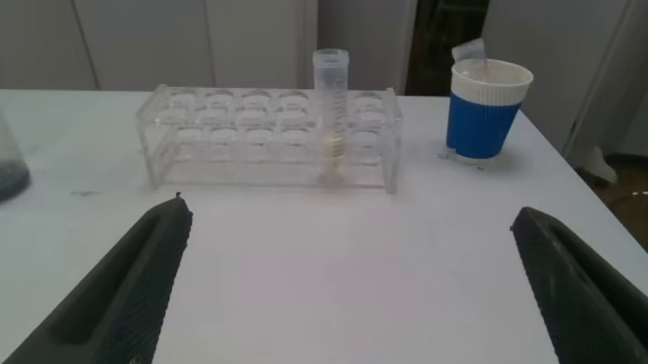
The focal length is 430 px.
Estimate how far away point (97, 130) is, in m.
0.509
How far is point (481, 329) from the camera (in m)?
0.289
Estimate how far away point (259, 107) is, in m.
0.417
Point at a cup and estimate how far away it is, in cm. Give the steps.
Position in the image: (490, 82)
Endpoints: (485, 162), (493, 61)
Span in pixels = √((493 − 485)² + (162 − 61)²) = 101 px
Real span ≈ 10.3 cm
Depth = focal length × real span / span in pixels = 430 × 10.3 / 101 = 43.9 cm
